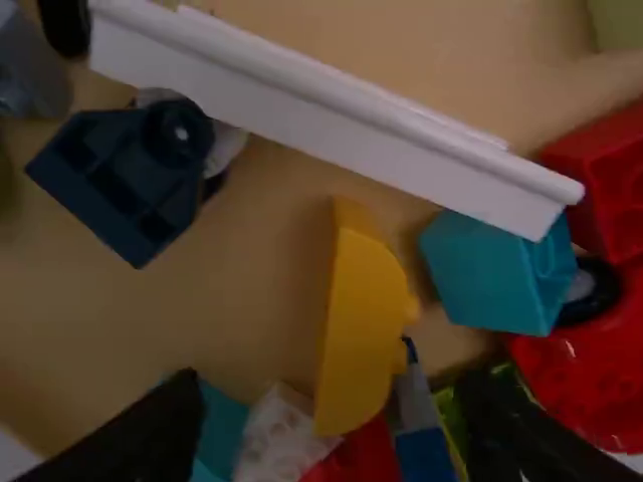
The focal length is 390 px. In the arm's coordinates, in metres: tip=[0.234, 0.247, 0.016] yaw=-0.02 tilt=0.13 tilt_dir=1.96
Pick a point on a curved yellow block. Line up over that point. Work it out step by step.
Curved yellow block: pixel (361, 325)
Spot straight below the gripper: (334, 360)
Error right in the image ≈ 0.007 m
Error up in the image ≈ 0.011 m
Image right, in the arm's axes = (cos(yaw), sin(yaw)) = (cos(-0.02), sin(-0.02)) = (1.000, -0.020)
Image up, in the arm's axes = (-sin(yaw), cos(yaw)) = (0.020, 1.000)
Move = error right × image right + error up × image up = 0.007 × (1.000, -0.020) + 0.011 × (0.020, 1.000) = (0.007, 0.011) m
New position = tip + move = (0.234, 0.247) + (0.007, 0.011) = (0.241, 0.258) m
Distance to move = √(0.007² + 0.011²) = 0.013 m
Lined up before moving (within 0.02 m)? 0.013 < 0.02, so yes
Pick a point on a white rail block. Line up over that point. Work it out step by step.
White rail block: pixel (322, 112)
Spot straight below the gripper: (334, 360)
Error right in the image ≈ -0.002 m
Error up in the image ≈ 0.063 m
Image right, in the arm's axes = (cos(yaw), sin(yaw)) = (cos(-0.02), sin(-0.02)) = (1.000, -0.020)
Image up, in the arm's axes = (-sin(yaw), cos(yaw)) = (0.020, 1.000)
Move = error right × image right + error up × image up = -0.002 × (1.000, -0.020) + 0.063 × (0.020, 1.000) = (-0.001, 0.063) m
New position = tip + move = (0.234, 0.247) + (-0.001, 0.063) = (0.233, 0.310) m
Distance to move = √((-0.001)² + 0.063²) = 0.063 m
Lined up before moving (within 0.02 m)? 0.063 ≥ 0.02, so no
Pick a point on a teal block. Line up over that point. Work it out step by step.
Teal block: pixel (487, 269)
Spot straight below the gripper: (334, 360)
Error right in the image ≈ 0.041 m
Error up in the image ≈ 0.024 m
Image right, in the arm's axes = (cos(yaw), sin(yaw)) = (cos(-0.02), sin(-0.02)) = (1.000, -0.020)
Image up, in the arm's axes = (-sin(yaw), cos(yaw)) = (0.020, 1.000)
Move = error right × image right + error up × image up = 0.041 × (1.000, -0.020) + 0.024 × (0.020, 1.000) = (0.041, 0.023) m
New position = tip + move = (0.234, 0.247) + (0.041, 0.023) = (0.275, 0.270) m
Distance to move = √(0.041² + 0.023²) = 0.047 m
Lined up before moving (within 0.02 m)? 0.047 ≥ 0.02, so no
